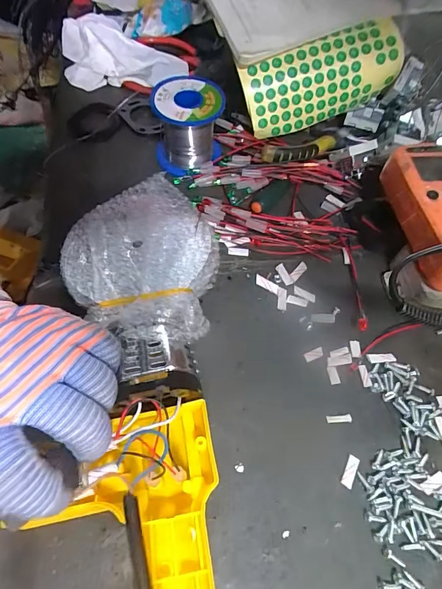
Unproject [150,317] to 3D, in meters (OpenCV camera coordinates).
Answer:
(-0.045, 0.015, 0.238)

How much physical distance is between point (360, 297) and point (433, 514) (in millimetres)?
159

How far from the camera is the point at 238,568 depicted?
0.717ft

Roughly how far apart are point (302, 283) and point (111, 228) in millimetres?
167

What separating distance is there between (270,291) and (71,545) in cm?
21.9

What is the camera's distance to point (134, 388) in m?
0.214

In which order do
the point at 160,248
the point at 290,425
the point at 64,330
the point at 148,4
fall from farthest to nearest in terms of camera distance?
the point at 148,4 > the point at 160,248 > the point at 290,425 > the point at 64,330

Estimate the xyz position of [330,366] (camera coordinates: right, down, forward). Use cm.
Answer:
(8.3, 5.5, 28.0)

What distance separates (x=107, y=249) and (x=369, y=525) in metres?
0.266

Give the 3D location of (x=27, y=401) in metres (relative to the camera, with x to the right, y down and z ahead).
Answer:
(-0.089, 0.050, 0.171)

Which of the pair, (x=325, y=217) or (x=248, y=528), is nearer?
(x=248, y=528)

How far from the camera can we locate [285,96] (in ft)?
1.212

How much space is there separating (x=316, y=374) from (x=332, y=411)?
2.9 cm

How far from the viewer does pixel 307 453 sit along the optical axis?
0.250m

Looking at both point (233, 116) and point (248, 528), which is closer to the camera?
point (248, 528)

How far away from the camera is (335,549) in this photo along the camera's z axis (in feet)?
0.743

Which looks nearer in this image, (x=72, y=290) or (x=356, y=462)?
(x=356, y=462)

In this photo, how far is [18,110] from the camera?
5.555 ft

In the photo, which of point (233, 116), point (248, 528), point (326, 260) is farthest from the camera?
point (233, 116)

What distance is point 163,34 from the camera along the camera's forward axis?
505mm

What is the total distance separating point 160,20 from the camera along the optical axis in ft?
1.624

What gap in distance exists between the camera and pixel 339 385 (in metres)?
0.273

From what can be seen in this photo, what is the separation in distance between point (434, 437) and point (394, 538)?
73 millimetres
